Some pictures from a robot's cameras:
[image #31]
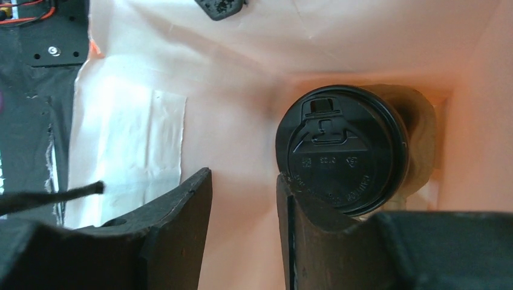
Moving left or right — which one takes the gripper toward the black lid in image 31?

right

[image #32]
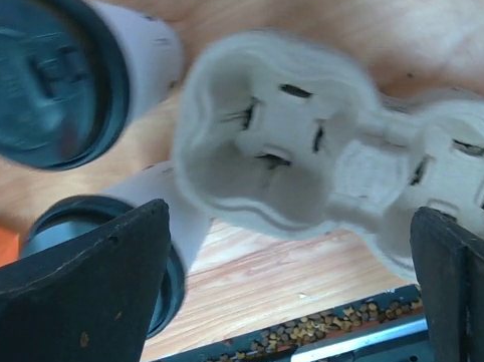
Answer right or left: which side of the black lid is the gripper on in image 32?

right

